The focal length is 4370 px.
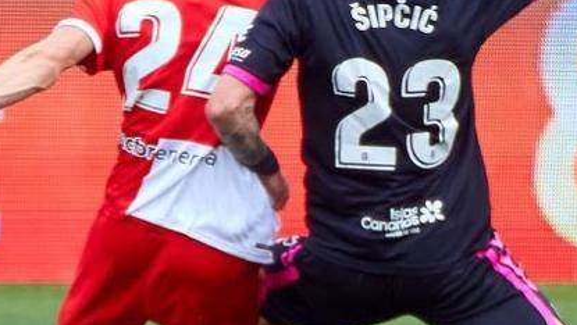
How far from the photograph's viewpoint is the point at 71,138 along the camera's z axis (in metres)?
26.5

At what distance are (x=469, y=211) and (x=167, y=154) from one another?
3.72 feet

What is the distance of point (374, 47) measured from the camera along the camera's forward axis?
1142 centimetres

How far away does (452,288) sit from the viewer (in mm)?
11557

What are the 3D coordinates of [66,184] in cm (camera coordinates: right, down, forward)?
(-133, 13, 2622)

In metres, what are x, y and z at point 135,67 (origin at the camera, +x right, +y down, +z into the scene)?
(-0.43, -0.27, 12.44)

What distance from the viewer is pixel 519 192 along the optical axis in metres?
26.5

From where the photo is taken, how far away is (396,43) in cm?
1143

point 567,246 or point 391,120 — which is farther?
point 567,246

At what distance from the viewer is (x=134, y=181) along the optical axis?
12565 mm

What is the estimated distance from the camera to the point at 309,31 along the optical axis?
11.4m

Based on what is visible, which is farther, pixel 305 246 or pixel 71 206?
pixel 71 206

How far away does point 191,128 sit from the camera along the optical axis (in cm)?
1240

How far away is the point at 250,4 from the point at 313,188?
944 millimetres

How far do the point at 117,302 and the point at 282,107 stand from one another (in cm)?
1374

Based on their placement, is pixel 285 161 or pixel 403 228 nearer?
pixel 403 228

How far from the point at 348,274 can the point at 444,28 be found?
71 centimetres

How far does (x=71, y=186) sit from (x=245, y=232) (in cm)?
1381

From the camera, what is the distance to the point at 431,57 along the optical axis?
11.5m

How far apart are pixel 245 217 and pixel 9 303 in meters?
13.0

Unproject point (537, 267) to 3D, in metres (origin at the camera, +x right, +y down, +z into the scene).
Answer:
(1.50, 0.63, 26.35)
